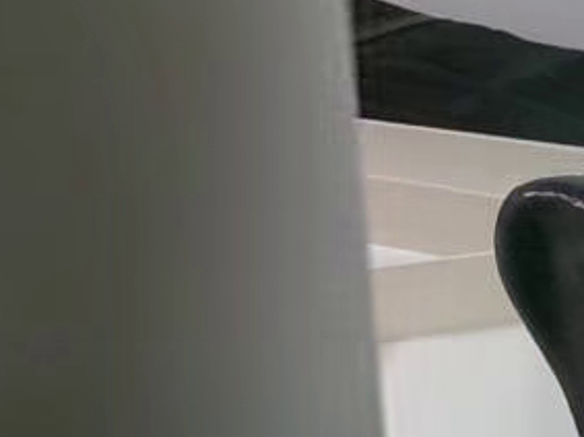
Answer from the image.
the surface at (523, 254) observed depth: 9.7 cm
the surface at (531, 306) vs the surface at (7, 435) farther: the surface at (531, 306)
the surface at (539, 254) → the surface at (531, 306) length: 0.6 cm
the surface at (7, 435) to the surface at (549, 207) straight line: 6.0 cm
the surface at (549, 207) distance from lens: 9.3 cm
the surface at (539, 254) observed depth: 9.4 cm
